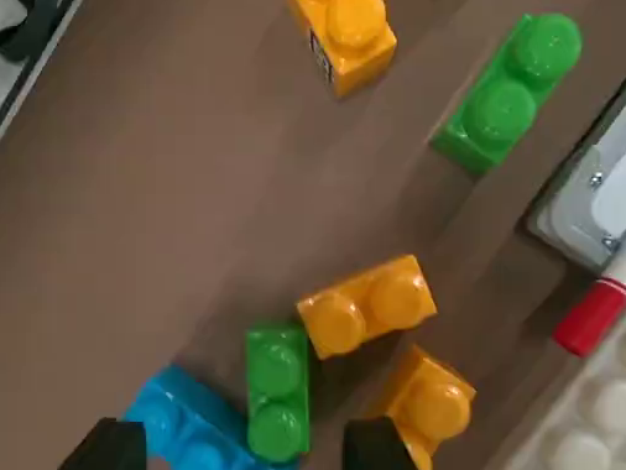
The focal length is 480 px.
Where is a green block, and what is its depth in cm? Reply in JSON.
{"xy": [277, 390], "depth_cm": 22.4}
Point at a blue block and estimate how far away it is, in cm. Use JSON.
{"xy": [204, 448], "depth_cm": 23.2}
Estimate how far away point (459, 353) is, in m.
0.27
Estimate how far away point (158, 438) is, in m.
0.23
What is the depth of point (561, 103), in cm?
25.2
